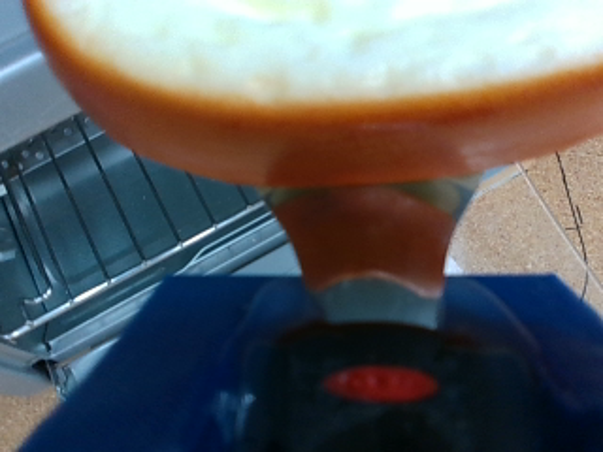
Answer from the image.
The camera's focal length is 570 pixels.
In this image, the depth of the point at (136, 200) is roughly 273 mm.
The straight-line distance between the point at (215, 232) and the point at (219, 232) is 29 mm.
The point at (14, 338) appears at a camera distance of 260 mm.
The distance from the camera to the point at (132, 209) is 272 mm.
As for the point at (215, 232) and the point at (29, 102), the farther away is the point at (215, 232).
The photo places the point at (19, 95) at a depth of 173 mm.
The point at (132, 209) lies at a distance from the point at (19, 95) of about 104 mm.
